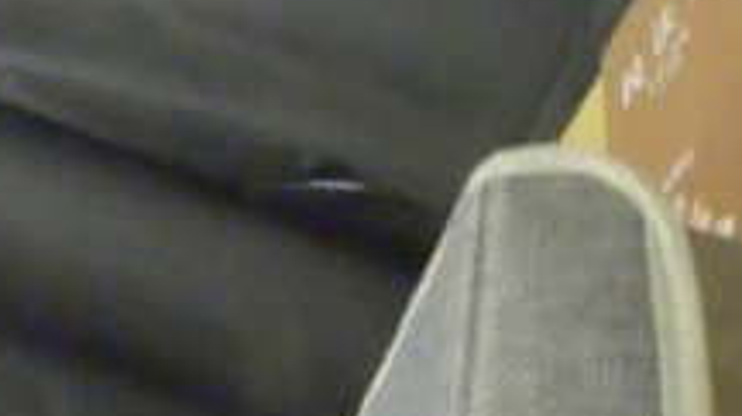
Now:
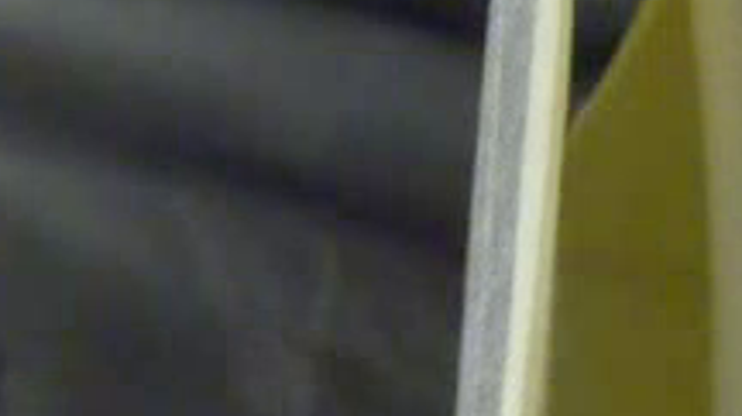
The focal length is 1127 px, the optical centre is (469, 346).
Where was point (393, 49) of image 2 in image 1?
[265, 253]
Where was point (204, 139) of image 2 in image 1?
[73, 315]
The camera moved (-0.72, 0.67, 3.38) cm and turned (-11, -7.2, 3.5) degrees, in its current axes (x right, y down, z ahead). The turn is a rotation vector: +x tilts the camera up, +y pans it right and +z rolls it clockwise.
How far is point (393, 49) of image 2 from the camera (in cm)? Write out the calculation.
In image 1: (265, 253)
Lens distortion: too large to triangulate
Depth by eye ~ 103.0 cm
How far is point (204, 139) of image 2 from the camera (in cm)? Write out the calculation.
In image 1: (73, 315)
Lens distortion: too large to triangulate
Depth by eye ~ 102.4 cm
